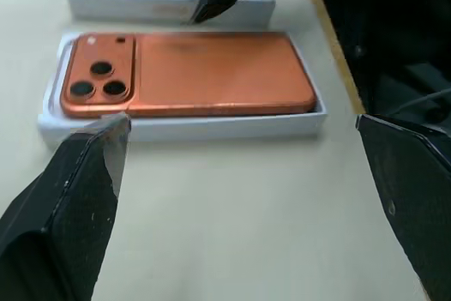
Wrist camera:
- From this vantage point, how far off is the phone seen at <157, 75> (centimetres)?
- The camera is 21.3 centimetres from the phone seen at <157, 75>.
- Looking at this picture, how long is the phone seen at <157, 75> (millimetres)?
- Looks like 153 millimetres.
